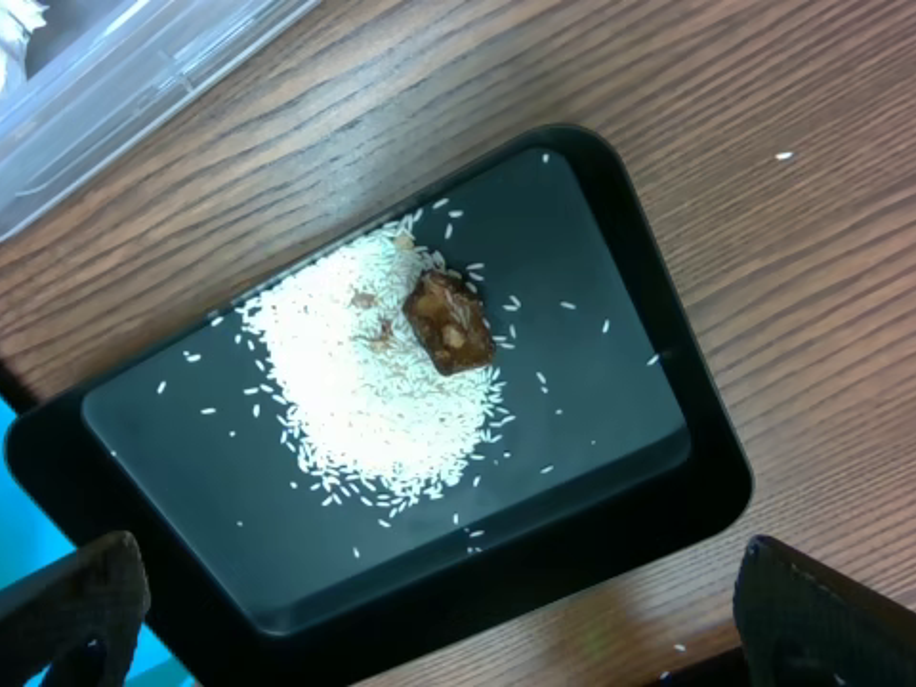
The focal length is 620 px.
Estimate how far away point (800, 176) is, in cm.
25.4
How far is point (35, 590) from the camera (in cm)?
7.2
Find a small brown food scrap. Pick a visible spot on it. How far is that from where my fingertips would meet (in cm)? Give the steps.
Where the fingertips would meet: at (436, 568), depth ≈ 9.5 cm
Small brown food scrap: at (445, 313), depth ≈ 25.1 cm
Ahead = object depth − fingertip depth = 25.1 − 9.5 = 15.6 cm
Right of the fingertips ≈ 0.3 cm
Down from the fingertips ≈ -4.6 cm
Total distance = √(ahead² + right² + down²) = √(15.6² + 0.3² + (-4.6)²) = 16.3 cm
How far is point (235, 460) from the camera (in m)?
0.297
